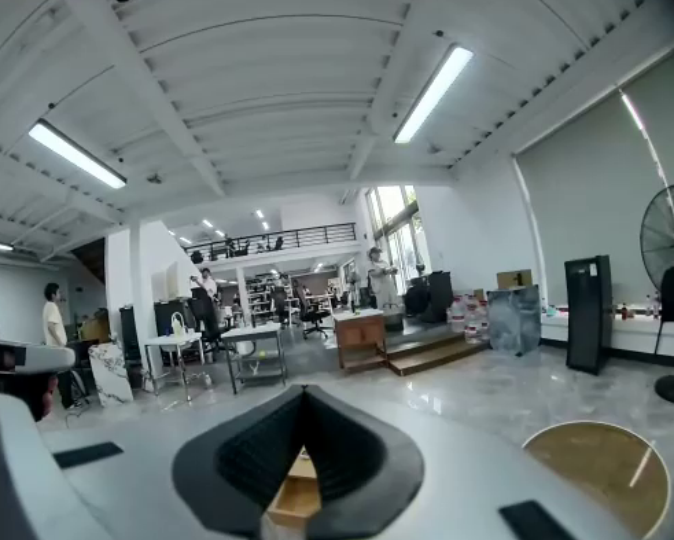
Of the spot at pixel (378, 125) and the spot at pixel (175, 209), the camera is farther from the spot at pixel (175, 209).
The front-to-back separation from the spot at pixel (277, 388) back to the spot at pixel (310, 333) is 6 feet.
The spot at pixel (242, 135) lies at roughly 6 feet from the camera.
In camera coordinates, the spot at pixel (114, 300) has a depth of 8 feet.
